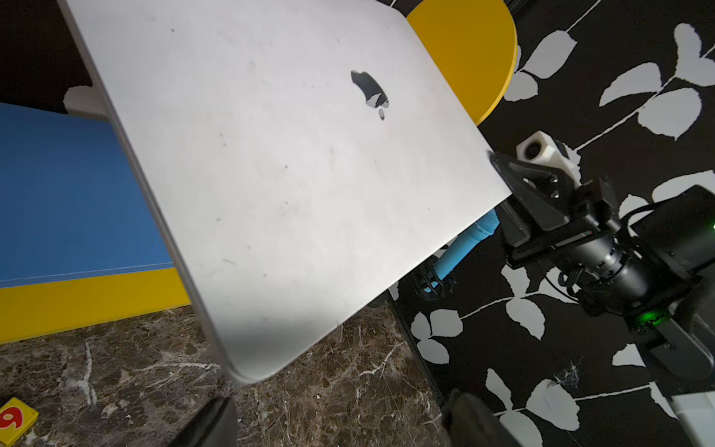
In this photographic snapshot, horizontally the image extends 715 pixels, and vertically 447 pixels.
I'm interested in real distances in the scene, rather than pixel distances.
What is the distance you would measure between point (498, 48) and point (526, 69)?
0.385 m

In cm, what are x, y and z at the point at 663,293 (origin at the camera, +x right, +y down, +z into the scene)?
(27.7, 6.0, 29.7)

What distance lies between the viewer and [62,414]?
12.74 inches

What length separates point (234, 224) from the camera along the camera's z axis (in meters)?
0.097

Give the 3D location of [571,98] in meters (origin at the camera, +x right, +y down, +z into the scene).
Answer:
(0.438, -0.240, 0.673)

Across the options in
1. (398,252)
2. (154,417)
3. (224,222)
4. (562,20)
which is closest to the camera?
(224,222)

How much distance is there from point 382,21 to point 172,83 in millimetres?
246

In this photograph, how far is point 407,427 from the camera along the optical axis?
0.644 meters

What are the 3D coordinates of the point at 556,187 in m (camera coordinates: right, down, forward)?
(0.180, -0.031, 0.294)

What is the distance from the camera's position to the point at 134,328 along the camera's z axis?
0.412m

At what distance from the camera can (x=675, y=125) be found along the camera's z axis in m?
0.579

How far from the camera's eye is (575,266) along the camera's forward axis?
30.8 centimetres

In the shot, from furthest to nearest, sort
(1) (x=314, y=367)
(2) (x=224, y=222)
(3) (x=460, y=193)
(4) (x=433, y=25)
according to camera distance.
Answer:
(1) (x=314, y=367) → (4) (x=433, y=25) → (3) (x=460, y=193) → (2) (x=224, y=222)

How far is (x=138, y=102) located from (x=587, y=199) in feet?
1.055

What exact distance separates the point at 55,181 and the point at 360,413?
22.30 inches

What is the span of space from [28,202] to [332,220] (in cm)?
35.1

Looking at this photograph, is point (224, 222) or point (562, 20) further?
point (562, 20)

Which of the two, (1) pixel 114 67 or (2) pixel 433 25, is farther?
(2) pixel 433 25

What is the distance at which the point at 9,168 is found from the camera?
0.293 meters

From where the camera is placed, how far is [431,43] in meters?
0.468

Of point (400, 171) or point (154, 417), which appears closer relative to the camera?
point (400, 171)

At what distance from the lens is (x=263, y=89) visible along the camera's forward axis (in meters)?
0.137

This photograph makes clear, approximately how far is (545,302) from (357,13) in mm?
682
